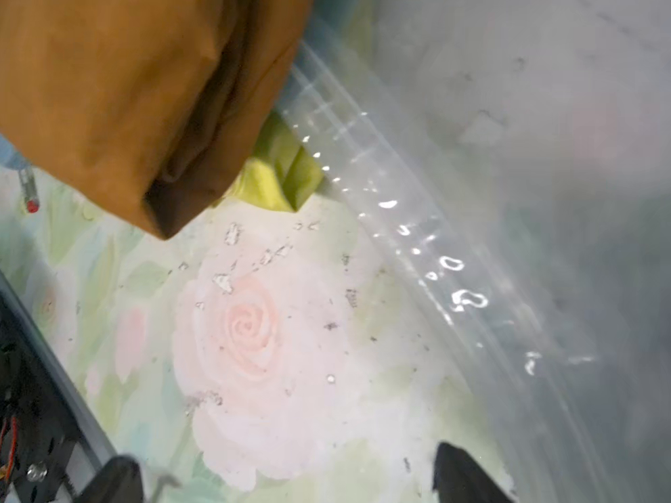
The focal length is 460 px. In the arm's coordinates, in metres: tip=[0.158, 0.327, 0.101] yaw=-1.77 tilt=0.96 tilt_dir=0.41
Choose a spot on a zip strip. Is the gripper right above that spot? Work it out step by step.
Zip strip: pixel (430, 240)
Where the gripper would land: (441, 421)
Error right in the image ≈ 0.002 m
Error up in the image ≈ 0.061 m
Image right, in the arm's axes = (cos(yaw), sin(yaw)) = (cos(-1.77), sin(-1.77)) = (-0.198, -0.980)
Image up, in the arm's axes = (-sin(yaw), cos(yaw)) = (0.980, -0.198)
Move = error right × image right + error up × image up = 0.002 × (-0.198, -0.980) + 0.061 × (0.980, -0.198) = (0.059, -0.014) m
Target = tip + move = (0.158, 0.327) + (0.059, -0.014) = (0.217, 0.313) m
Distance to move = √(0.059² + (-0.014)²) = 0.061 m
Lined up (within 0.02 m)? 0.061 ≥ 0.02, so no
